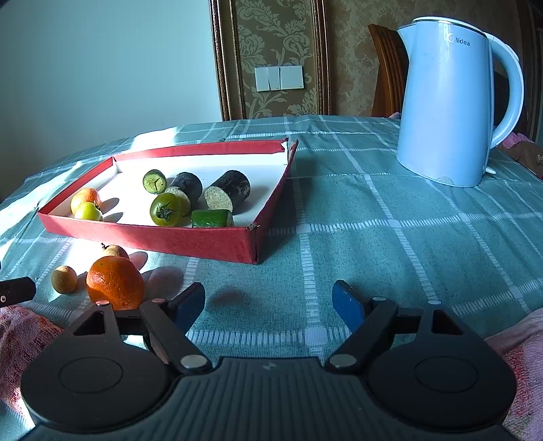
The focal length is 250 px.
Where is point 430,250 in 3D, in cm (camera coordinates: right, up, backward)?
(13.8, -2.1, -18.5)

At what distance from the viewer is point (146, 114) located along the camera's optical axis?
0.792 m

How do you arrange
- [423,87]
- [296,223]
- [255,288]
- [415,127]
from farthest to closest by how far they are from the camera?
[415,127] > [423,87] > [296,223] > [255,288]

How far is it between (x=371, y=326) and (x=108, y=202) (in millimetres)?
347

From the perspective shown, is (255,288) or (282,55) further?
(282,55)

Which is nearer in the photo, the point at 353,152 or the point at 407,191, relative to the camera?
the point at 407,191

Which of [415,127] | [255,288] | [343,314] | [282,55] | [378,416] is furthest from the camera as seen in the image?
[282,55]

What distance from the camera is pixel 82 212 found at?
226mm

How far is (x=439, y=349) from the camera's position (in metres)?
0.052

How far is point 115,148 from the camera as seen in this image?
0.570 meters

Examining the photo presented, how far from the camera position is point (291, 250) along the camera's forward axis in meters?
0.201

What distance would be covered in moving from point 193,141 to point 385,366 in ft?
1.662

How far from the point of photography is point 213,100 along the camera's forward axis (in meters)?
0.815

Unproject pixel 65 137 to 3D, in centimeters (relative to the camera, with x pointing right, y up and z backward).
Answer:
(-82.3, 35.5, -73.8)

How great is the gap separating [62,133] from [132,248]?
95.7 centimetres

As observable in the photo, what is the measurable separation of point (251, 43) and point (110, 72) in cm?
52.1

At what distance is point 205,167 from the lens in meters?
0.346

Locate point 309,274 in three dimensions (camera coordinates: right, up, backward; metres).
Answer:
(0.029, -0.035, -0.177)

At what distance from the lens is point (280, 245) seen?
0.680 feet

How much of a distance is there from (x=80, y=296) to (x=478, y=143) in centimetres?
48.0

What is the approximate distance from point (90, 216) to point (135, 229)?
9.5 centimetres

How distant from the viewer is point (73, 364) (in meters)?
0.043

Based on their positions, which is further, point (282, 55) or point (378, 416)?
point (282, 55)
